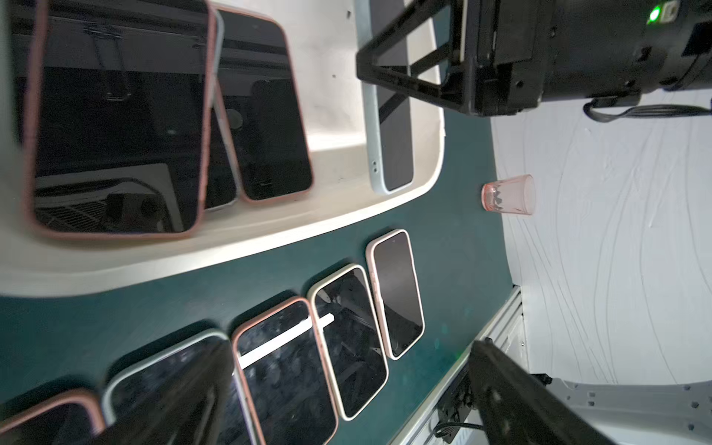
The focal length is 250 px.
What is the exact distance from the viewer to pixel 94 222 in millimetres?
126

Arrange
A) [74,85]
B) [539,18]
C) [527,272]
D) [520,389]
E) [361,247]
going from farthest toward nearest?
[527,272], [361,247], [74,85], [539,18], [520,389]

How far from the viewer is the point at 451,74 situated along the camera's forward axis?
122 millimetres

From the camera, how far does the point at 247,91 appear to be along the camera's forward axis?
0.21 m

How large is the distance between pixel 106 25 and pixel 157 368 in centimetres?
19.5

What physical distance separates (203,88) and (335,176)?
145 millimetres

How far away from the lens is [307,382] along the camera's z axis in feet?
0.80

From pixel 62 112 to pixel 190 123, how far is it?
2.05 inches

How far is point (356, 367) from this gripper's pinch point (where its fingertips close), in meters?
0.22

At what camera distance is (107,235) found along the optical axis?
0.422 ft

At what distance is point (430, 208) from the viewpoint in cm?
39.6

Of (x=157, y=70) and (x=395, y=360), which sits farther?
(x=395, y=360)

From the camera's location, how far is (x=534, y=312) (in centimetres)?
62.2

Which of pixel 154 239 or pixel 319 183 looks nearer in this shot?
pixel 154 239

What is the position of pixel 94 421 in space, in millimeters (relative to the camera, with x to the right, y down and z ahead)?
(-157, 118, 152)

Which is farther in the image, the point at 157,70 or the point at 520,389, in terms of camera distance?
the point at 157,70

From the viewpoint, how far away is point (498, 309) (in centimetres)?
55.1

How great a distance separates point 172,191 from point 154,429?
12.4 centimetres

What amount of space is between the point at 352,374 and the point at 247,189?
21.7cm

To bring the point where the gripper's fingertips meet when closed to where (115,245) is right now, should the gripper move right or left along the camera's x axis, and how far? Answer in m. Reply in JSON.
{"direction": "left", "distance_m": 0.125}

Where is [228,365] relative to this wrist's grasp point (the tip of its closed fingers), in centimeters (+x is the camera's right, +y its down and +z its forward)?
(-4.1, -0.4, -1.3)

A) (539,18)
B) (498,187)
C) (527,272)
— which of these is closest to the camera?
(539,18)

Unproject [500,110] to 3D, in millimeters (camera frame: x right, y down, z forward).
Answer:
(72, -48, 121)

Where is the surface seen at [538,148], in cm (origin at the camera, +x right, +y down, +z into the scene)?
(40.1, -13.7, 53.7)

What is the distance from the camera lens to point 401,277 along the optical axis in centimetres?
34.5

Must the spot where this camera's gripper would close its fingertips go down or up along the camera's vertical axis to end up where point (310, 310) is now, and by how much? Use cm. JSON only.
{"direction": "down", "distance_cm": 3.6}

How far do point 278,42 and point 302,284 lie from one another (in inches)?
8.53
